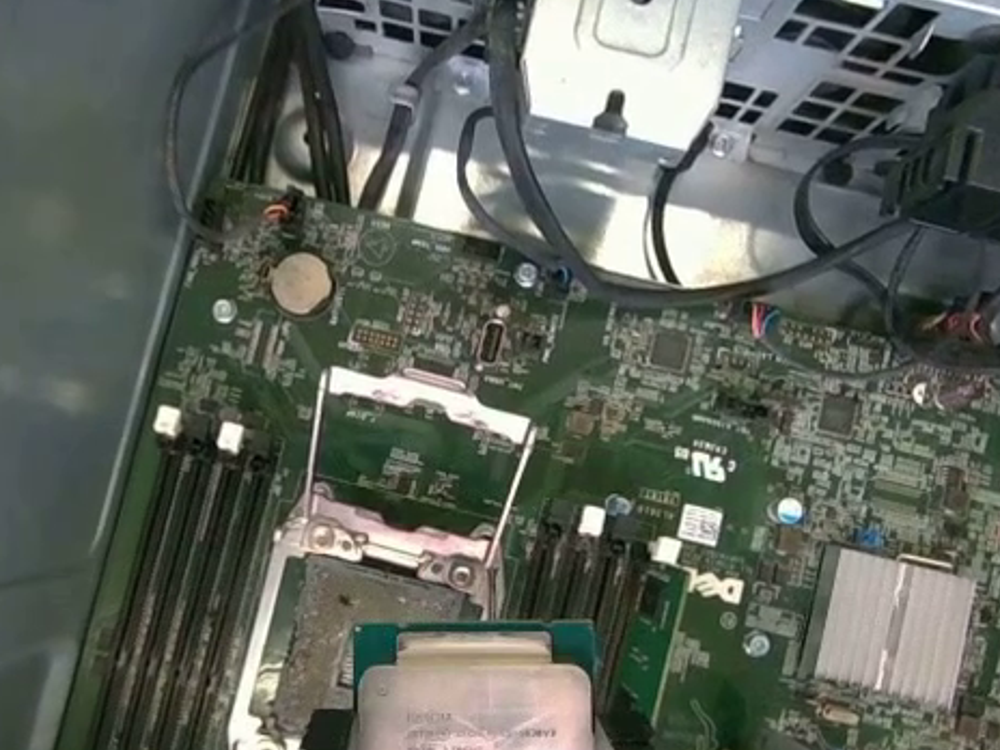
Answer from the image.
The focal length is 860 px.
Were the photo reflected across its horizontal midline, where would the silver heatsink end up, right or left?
right
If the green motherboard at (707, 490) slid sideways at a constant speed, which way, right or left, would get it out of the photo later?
left
